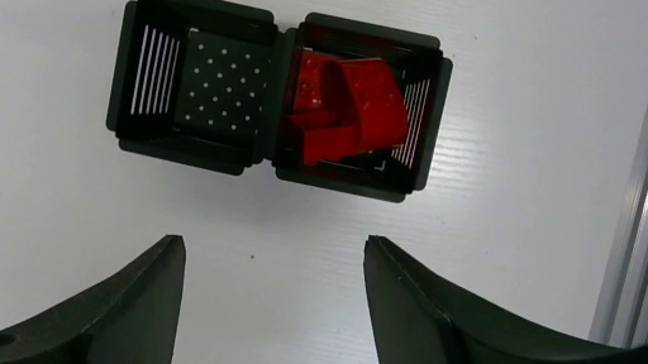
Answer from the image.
**Say whether the black containers at (274, 90) is less than 0.3 meters from the pincer tips. Reply YES or NO.**
YES

**In which direction and by how much should the end effector translate sideways to align with the metal rail at (641, 178), in meters?**
0.262 right

**Along the approach axis, how far is the metal rail at (641, 178) ahead of the jaws, in meters?**
0.145

